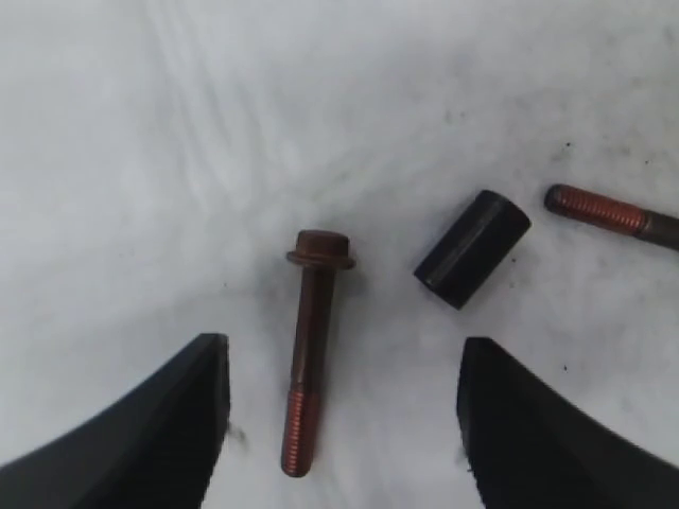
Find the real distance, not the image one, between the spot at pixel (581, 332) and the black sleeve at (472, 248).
around 50 mm
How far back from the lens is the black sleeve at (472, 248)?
around 154 mm
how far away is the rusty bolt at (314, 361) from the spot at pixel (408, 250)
around 45 mm
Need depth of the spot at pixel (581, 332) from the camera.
around 170 mm
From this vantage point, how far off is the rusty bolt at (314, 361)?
around 158 mm
